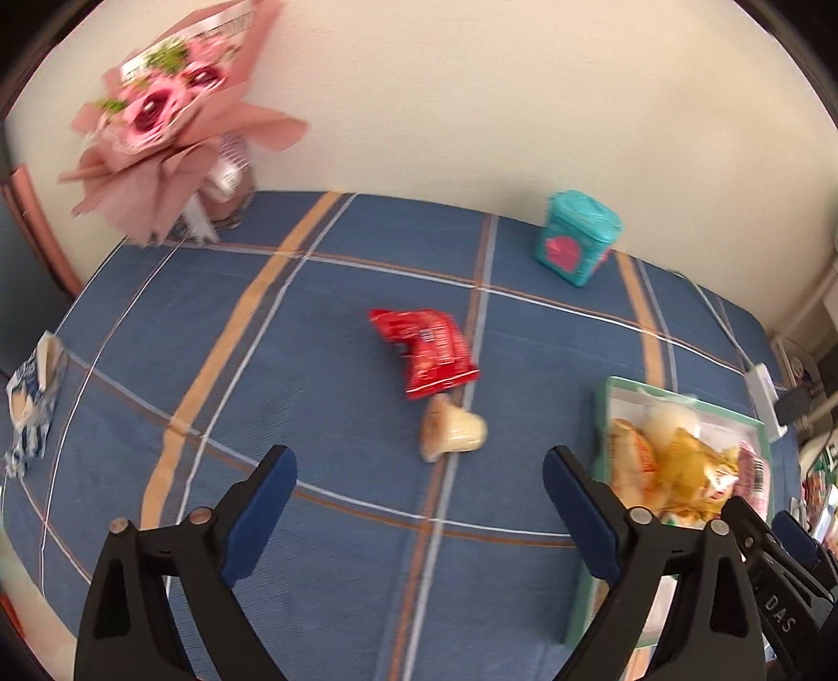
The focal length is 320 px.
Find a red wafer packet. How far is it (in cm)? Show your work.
Location: (438, 353)
Edges: (408, 311), (446, 389)
Span in the image = √((446 - 408)² + (389 - 311)²) = 87 px
True span ≈ 6.7 cm
Depth = focal length · true span / span in the image = 320 · 6.7 / 87 = 24.6 cm
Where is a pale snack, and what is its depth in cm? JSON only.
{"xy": [632, 459], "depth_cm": 19.0}
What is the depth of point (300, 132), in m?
0.27
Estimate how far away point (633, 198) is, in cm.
32.1
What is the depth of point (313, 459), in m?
0.22
